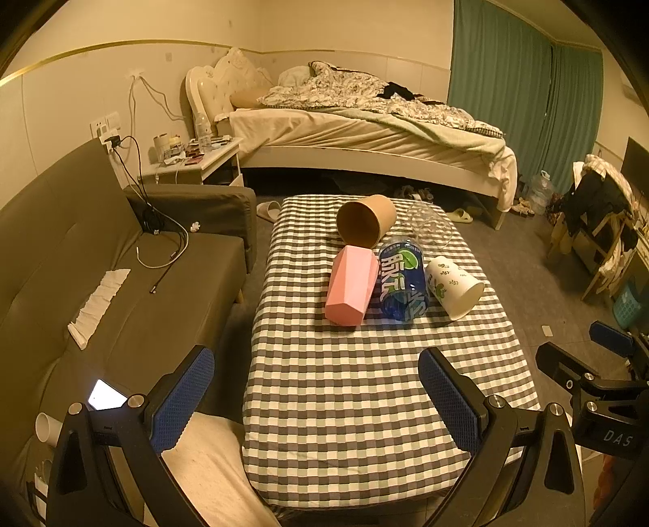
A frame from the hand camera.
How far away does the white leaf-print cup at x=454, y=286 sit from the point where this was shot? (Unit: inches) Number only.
11.8

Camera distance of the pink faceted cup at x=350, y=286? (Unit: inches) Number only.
11.8

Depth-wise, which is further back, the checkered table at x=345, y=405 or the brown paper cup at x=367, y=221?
brown paper cup

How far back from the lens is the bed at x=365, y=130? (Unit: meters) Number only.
1.198

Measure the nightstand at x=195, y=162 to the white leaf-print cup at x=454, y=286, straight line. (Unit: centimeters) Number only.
104.3

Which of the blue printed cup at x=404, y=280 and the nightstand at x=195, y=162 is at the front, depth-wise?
blue printed cup

